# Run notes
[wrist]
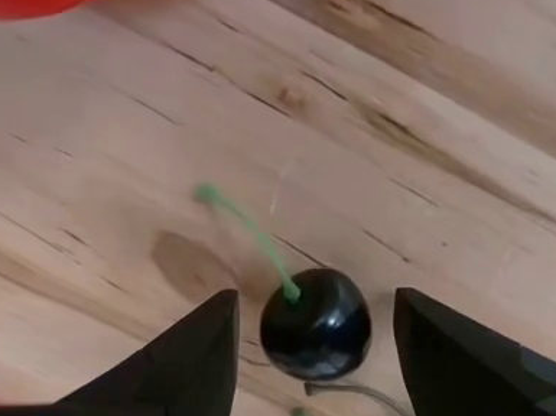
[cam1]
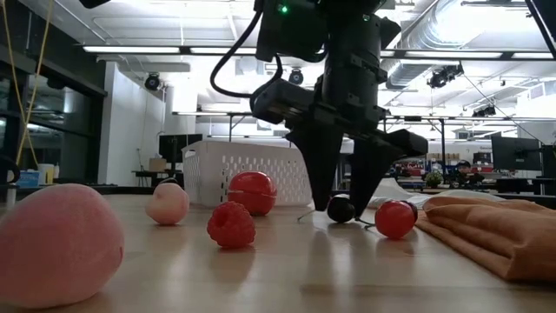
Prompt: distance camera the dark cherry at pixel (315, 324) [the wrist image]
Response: 104 millimetres

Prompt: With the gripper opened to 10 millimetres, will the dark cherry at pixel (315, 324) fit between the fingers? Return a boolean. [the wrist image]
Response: False

